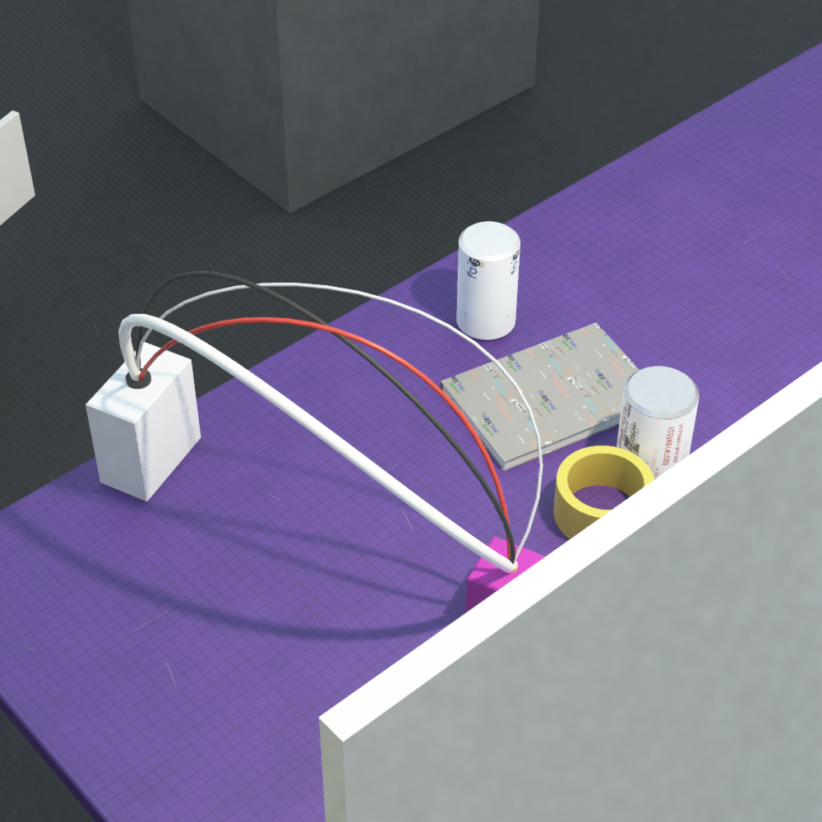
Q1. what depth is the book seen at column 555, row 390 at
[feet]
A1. ~5.9 feet.

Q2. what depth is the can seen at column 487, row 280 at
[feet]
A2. ~6.0 feet.

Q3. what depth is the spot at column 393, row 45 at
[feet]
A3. ~9.8 feet.

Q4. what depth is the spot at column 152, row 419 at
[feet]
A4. ~5.5 feet.

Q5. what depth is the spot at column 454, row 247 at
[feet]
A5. ~9.8 feet.

